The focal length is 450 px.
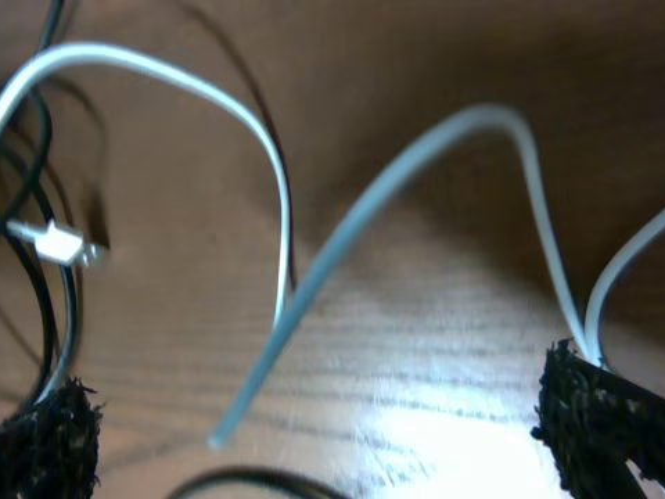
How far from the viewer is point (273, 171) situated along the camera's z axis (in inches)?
6.16

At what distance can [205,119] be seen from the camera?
6.51 inches

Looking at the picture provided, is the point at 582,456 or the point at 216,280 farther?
the point at 216,280

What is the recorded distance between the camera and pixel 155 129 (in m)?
0.175

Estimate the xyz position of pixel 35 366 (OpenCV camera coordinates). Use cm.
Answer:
(-15.1, 5.9, 21.6)

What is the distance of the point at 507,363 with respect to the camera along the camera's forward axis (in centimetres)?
13.4

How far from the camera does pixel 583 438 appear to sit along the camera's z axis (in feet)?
0.247

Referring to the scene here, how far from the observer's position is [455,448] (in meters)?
0.141

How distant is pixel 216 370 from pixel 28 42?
176 mm

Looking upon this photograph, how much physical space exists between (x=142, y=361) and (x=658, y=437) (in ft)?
0.581

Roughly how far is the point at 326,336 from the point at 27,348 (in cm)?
16.7

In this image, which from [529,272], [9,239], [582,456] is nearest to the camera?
[582,456]

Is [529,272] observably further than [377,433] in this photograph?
No

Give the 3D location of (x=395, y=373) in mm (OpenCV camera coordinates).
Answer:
(20, 40, 146)

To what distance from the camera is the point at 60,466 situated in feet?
0.269

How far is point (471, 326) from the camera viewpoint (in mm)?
137

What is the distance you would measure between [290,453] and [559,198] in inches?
4.85
